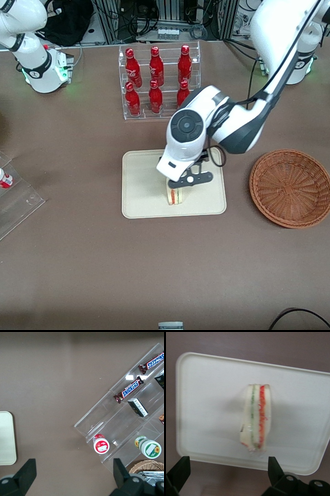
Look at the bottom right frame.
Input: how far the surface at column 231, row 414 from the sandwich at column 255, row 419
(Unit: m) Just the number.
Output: 0.088
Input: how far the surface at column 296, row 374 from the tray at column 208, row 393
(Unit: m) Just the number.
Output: 0.204
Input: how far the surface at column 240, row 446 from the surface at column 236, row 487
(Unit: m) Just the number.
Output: 0.139
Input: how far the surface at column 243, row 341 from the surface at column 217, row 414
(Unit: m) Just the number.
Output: 0.172
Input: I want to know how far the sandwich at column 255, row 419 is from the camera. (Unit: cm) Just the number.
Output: 25.5
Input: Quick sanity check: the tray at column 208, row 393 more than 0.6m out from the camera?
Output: No.
